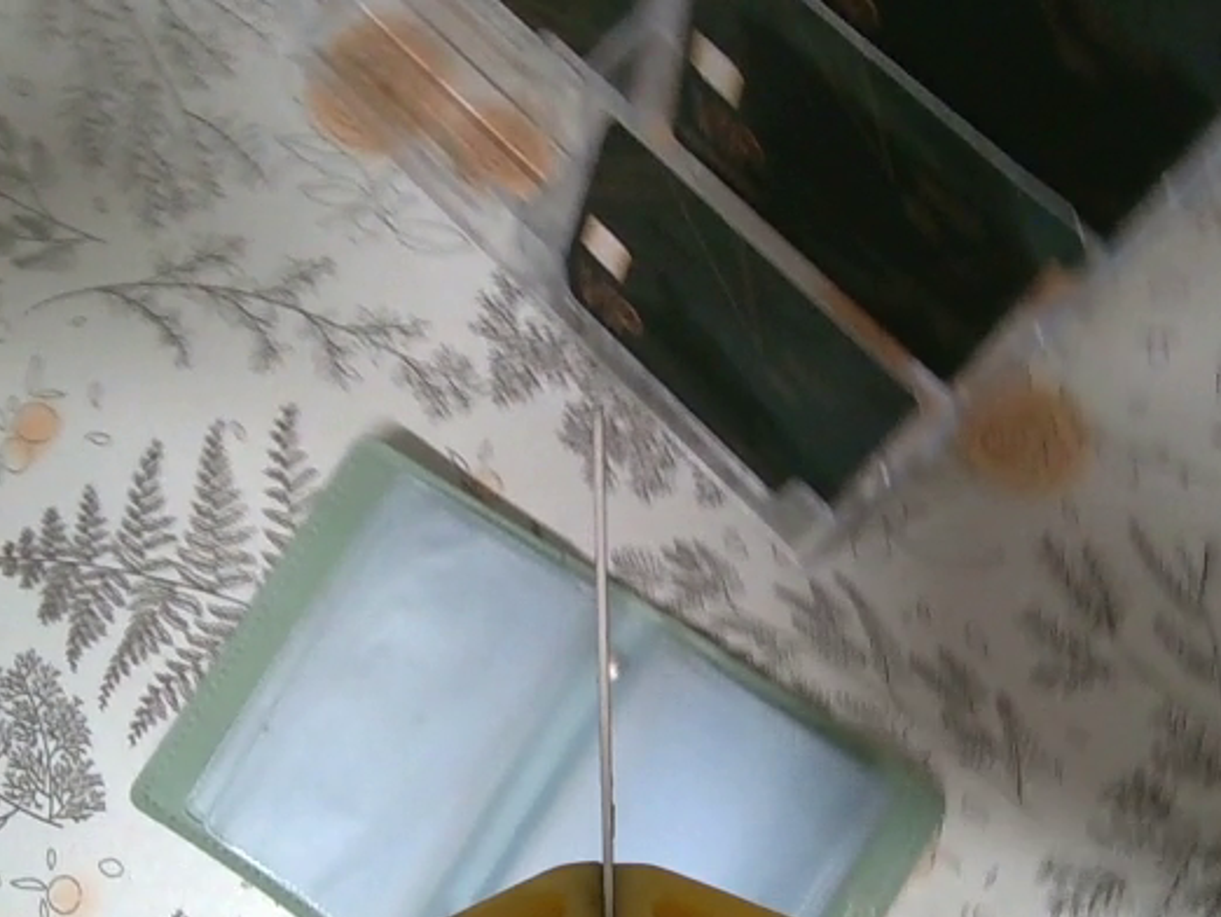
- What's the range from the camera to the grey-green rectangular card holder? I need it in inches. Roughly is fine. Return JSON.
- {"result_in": 9}
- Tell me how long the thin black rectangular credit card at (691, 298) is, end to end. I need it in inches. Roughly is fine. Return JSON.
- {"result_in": 3}
